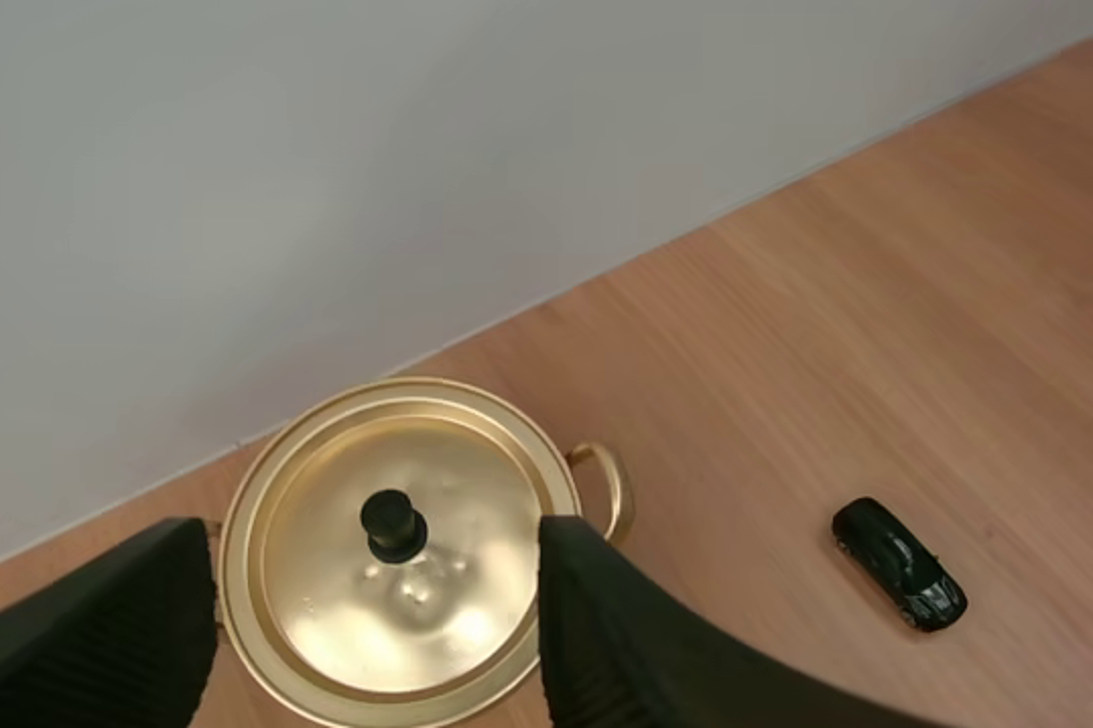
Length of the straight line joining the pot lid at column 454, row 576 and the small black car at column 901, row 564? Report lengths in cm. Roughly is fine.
approximately 22 centimeters
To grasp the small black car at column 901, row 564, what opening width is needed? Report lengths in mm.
approximately 27 millimeters
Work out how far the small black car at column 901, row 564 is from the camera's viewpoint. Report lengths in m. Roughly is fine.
approximately 0.38 meters
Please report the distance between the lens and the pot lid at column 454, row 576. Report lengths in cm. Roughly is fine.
approximately 35 centimeters
